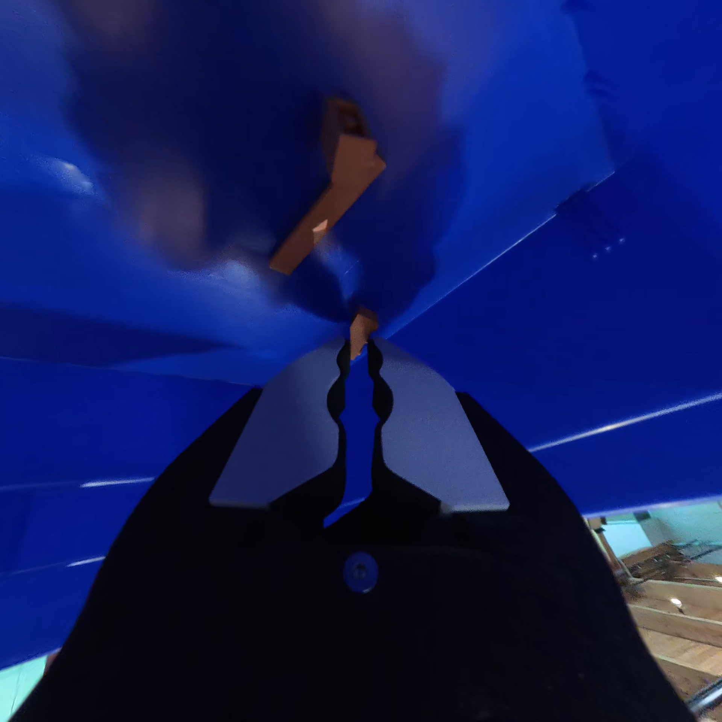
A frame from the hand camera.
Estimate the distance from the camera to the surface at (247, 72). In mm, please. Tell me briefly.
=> 62 mm from the camera.
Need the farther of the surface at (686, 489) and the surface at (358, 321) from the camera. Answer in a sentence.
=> The surface at (358, 321), it's more distant.
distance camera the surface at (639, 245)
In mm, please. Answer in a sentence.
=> Its depth is about 96 mm.
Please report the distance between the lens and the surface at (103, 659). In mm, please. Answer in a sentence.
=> The surface at (103, 659) sits about 41 mm away.
